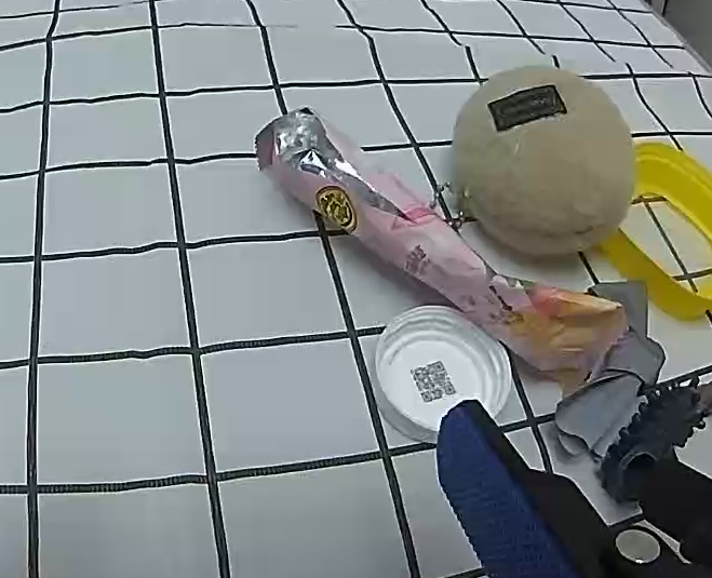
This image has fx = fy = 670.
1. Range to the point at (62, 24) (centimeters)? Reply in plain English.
The point at (62, 24) lies at roughly 26.6 cm from the camera.
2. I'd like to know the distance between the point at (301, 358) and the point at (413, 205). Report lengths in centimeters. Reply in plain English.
Going straight from the point at (301, 358) to the point at (413, 205) covers 5.4 cm.
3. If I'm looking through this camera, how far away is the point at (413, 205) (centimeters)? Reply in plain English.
The point at (413, 205) appears at a camera distance of 18.8 cm.
